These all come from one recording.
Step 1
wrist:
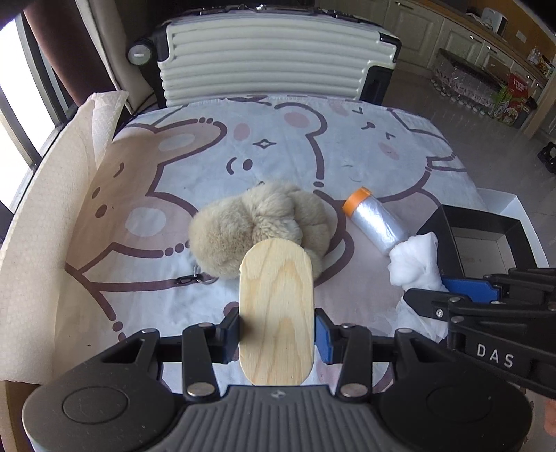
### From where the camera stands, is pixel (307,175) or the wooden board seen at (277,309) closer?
wooden board seen at (277,309)

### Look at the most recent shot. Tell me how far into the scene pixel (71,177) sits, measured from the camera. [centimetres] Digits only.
26.2

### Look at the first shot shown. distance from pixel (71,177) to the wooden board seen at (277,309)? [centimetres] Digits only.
33.8

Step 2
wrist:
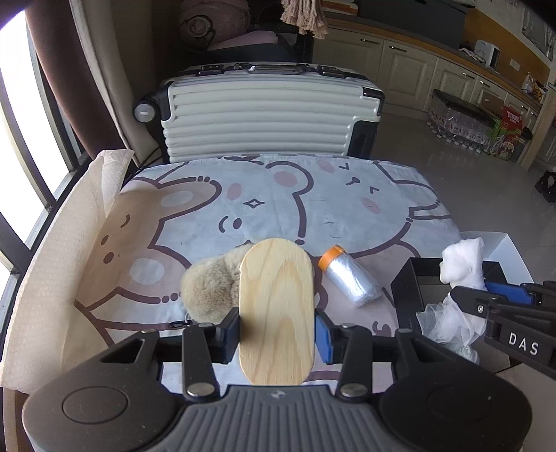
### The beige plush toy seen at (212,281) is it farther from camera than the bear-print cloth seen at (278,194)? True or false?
false

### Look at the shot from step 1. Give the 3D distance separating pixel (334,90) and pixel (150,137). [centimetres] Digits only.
38.3

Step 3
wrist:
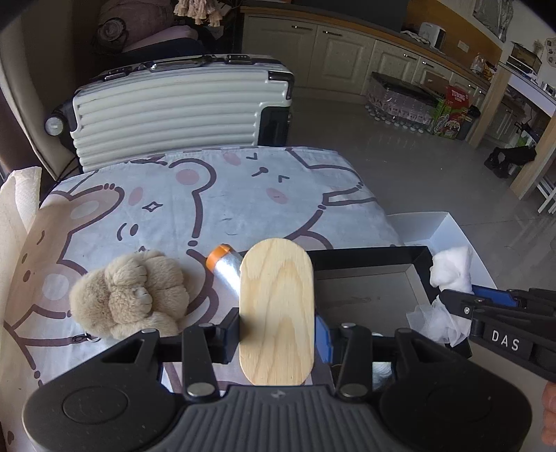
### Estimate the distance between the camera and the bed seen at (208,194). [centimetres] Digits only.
44.1

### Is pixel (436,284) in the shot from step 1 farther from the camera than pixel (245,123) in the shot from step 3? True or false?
false

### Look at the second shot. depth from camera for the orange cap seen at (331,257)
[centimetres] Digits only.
34.7

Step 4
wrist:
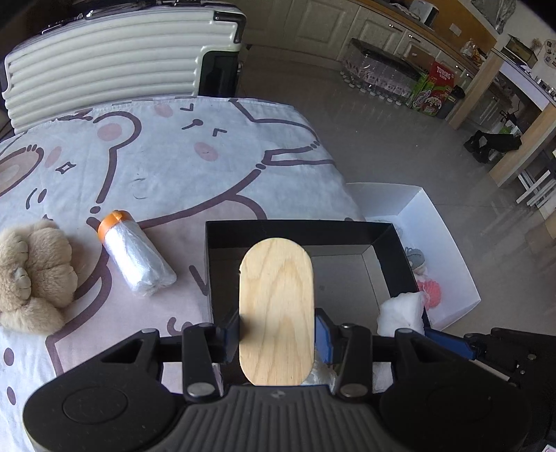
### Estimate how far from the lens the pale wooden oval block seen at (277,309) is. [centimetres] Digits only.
14.0

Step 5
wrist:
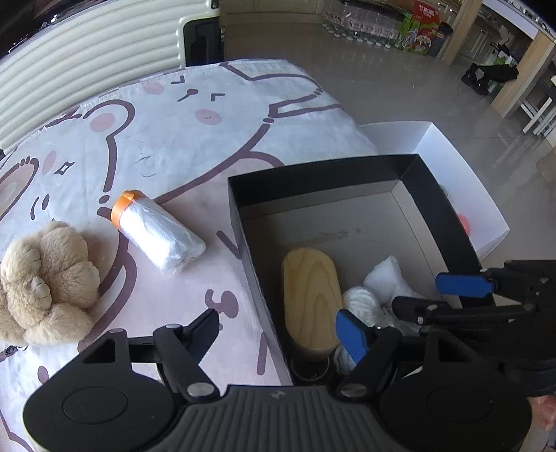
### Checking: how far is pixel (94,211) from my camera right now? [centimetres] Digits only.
23.8

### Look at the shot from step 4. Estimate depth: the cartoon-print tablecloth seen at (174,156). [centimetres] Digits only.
32.4

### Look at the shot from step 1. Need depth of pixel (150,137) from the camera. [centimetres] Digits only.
40.3

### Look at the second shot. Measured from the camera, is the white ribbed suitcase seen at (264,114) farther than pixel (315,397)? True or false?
true

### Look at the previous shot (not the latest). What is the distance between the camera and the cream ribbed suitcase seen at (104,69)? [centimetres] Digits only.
28.5

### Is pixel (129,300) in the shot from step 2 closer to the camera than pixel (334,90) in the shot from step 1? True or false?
true

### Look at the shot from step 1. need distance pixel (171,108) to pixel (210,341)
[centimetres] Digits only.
51.3

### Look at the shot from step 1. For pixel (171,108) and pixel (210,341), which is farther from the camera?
pixel (171,108)

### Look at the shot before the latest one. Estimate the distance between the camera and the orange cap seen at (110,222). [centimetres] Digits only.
21.2

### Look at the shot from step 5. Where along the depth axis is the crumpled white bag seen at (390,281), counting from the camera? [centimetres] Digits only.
20.7

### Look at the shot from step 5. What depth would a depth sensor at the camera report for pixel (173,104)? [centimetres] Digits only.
31.7

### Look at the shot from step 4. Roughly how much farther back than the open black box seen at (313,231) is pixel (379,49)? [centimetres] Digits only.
74.4

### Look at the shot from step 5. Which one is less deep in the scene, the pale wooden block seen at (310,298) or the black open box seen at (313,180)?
pale wooden block

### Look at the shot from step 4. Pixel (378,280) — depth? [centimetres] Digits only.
29.3

